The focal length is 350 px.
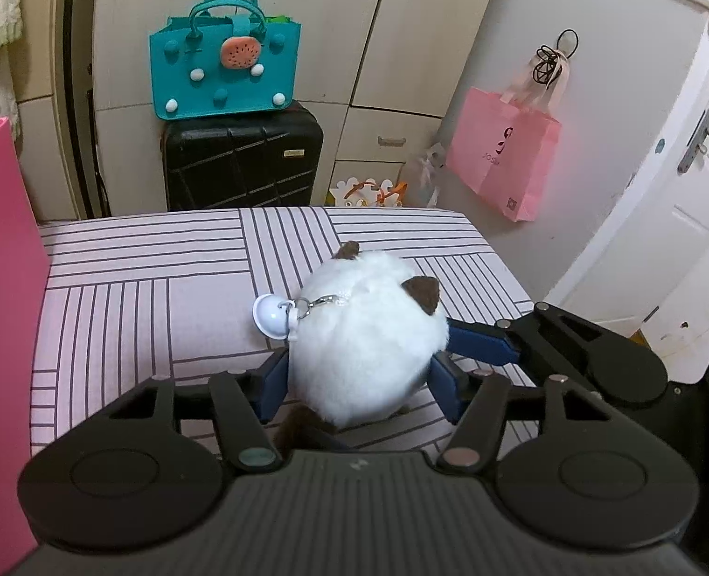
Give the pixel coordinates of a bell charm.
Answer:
(272, 315)

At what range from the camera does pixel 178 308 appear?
0.185 meters

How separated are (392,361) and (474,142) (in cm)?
84.8

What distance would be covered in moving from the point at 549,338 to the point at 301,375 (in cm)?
11.9

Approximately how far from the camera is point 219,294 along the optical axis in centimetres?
20.0

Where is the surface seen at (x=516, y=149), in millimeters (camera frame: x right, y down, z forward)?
(379, -319, 703)

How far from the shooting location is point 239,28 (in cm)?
48.5

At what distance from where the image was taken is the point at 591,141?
569mm

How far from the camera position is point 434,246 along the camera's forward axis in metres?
0.292

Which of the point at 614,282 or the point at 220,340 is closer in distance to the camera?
the point at 220,340

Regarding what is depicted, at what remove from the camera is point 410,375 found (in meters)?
0.135

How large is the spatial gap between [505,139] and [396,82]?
0.366m

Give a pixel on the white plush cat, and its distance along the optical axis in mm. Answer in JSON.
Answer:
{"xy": [366, 351], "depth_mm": 131}

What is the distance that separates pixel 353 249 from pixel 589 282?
85.0 centimetres

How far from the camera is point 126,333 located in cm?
16.3

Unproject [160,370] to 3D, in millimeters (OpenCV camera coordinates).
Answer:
(-101, 44, 158)

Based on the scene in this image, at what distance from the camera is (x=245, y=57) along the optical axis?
51.5 cm

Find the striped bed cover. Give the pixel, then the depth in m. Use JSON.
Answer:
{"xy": [143, 313], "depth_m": 0.175}

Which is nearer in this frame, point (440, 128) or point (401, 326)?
point (401, 326)

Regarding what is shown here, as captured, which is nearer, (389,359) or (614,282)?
(389,359)
